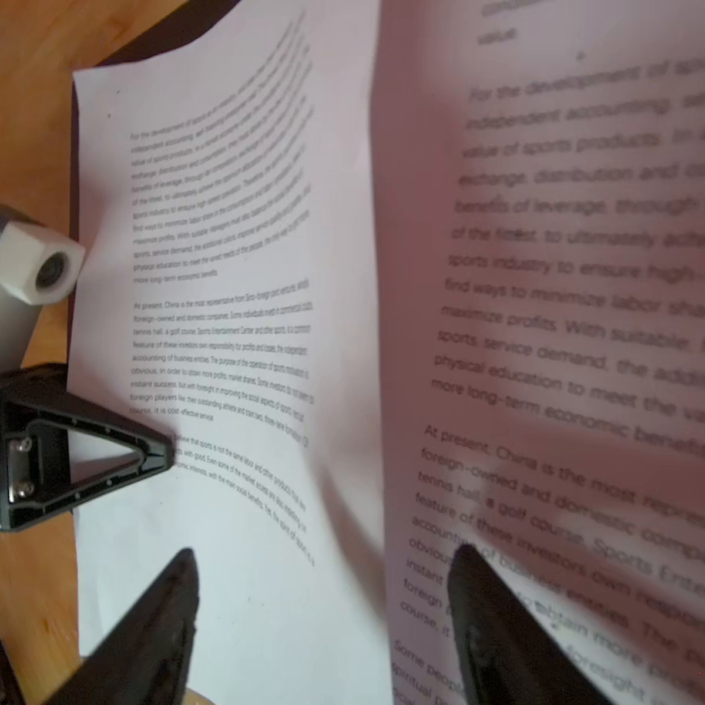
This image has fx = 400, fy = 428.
Q: Please say whether the printed page near (639, 165) lies to the right of the robot's hand.
A: Yes
Q: Determine, in the wrist camera frame, whether the TCP must shift up or down to point straight at the printed page near (639, 165).
A: Up
Q: i need the depth for the printed page near (639, 165)
No need to be exact.
A: Roughly 8 centimetres
